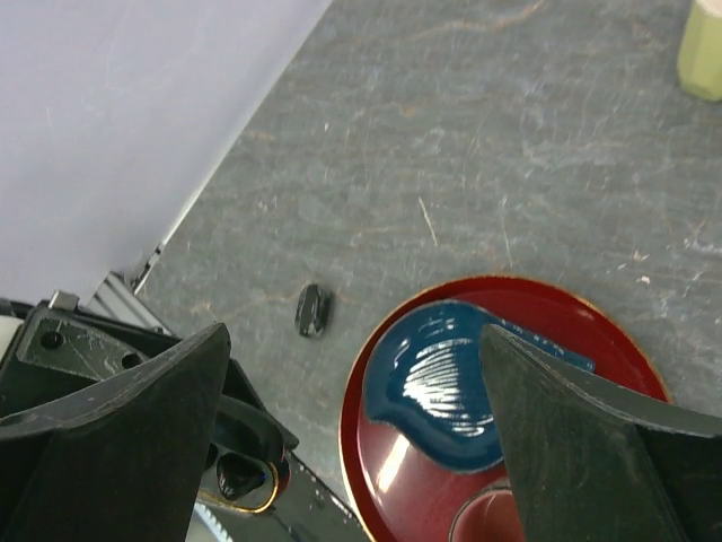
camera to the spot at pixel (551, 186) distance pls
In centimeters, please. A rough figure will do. 48 centimeters
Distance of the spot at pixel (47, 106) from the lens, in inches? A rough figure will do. 22 inches
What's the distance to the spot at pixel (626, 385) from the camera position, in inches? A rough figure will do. 15 inches
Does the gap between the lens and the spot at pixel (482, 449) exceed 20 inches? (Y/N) N
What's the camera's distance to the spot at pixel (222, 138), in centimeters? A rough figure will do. 78 centimeters
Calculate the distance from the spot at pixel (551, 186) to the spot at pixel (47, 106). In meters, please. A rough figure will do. 0.64 meters
